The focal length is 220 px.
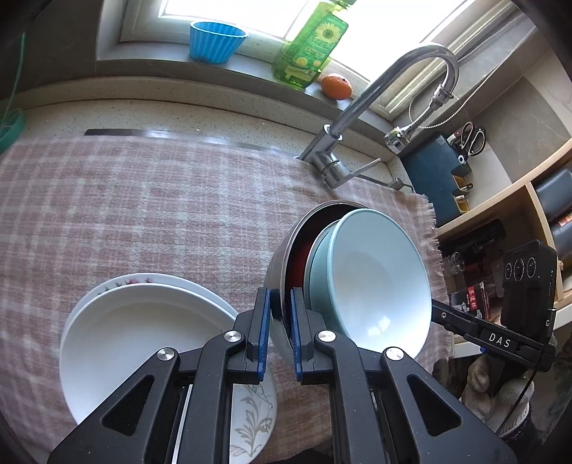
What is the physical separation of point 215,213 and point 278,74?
1.058ft

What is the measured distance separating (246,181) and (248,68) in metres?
0.26

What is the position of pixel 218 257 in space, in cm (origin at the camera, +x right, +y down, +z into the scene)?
(-6.8, 2.1, 22.6)

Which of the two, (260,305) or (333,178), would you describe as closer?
(260,305)

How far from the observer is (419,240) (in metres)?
0.46

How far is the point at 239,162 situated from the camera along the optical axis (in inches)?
11.71

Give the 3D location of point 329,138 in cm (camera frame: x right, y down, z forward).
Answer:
(7.4, -15.4, 31.3)

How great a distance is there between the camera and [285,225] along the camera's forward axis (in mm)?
286

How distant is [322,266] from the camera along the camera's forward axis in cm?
11.7

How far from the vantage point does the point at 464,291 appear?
15.50 inches

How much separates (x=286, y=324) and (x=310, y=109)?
1.482ft

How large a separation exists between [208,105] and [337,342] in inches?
17.33

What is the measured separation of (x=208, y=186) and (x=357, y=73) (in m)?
0.57

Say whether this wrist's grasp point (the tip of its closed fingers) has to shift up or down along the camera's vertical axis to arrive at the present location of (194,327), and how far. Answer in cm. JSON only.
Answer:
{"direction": "down", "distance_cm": 4.3}

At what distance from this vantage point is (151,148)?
240mm

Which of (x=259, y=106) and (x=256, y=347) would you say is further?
(x=259, y=106)

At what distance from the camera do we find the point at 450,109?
38.5 centimetres

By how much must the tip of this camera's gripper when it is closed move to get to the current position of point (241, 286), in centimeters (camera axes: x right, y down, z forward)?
(-4.3, 1.7, 9.5)

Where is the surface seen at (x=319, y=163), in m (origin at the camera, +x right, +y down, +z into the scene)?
(0.060, -0.120, 0.340)

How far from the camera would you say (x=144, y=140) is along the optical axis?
239 mm

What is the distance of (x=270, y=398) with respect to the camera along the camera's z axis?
145 millimetres

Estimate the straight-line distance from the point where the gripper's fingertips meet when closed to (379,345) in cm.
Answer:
8.1

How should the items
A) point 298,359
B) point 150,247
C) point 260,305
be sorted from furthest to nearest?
point 150,247, point 260,305, point 298,359

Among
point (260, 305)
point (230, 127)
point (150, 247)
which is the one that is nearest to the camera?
point (260, 305)

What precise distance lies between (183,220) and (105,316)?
13.3 cm

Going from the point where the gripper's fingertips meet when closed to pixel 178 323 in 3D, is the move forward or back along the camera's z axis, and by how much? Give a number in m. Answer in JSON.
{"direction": "forward", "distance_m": 0.034}
